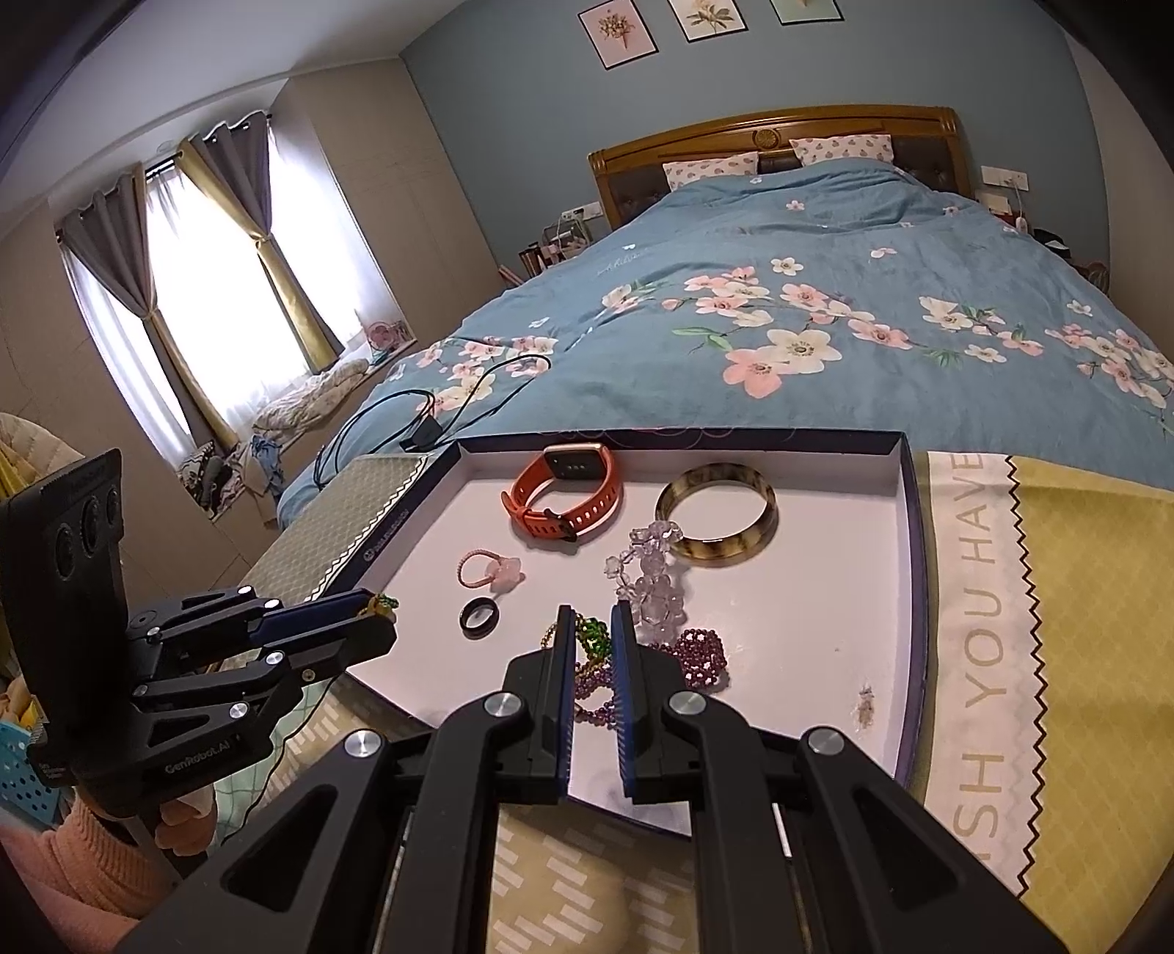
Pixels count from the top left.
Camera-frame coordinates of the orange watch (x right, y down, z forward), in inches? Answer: (-0.6, -1.1, 11.0)
